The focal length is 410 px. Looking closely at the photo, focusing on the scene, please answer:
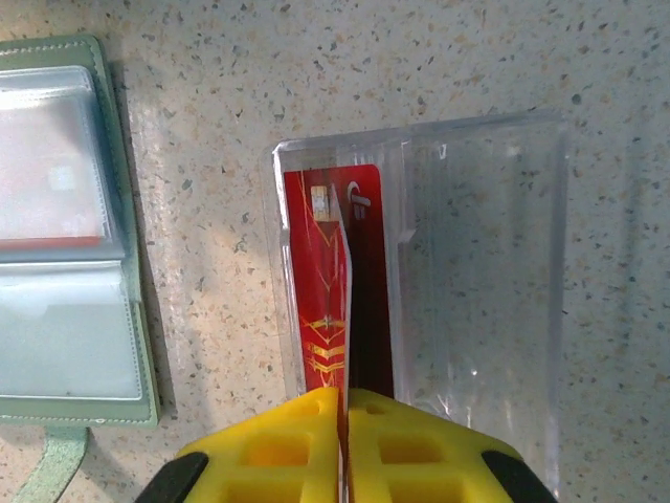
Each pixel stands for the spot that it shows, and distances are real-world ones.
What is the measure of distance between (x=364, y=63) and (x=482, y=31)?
4.0 cm

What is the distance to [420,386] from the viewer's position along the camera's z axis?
0.545 feet

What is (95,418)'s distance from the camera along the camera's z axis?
18.1cm

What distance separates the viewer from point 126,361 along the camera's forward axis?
17.2 centimetres

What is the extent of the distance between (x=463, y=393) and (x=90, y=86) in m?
0.18

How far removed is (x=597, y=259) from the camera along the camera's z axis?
14.7 cm

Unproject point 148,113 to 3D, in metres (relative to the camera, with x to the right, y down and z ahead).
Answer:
(-0.072, -0.054, 0.155)

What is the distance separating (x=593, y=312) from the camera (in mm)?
152

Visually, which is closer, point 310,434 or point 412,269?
point 310,434

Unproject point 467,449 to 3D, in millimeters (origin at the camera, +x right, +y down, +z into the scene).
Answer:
(20, 30, 63)

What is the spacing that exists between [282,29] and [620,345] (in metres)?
0.17

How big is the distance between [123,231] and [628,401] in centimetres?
21.0

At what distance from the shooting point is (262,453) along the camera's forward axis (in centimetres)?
7.0

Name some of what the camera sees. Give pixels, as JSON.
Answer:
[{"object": "red credit card", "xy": [344, 314]}, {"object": "clear tray", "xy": [482, 262]}]

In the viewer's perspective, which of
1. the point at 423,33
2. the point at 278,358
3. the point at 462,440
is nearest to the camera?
the point at 462,440

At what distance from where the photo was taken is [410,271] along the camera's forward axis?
0.16 m

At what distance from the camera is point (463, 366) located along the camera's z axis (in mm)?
162
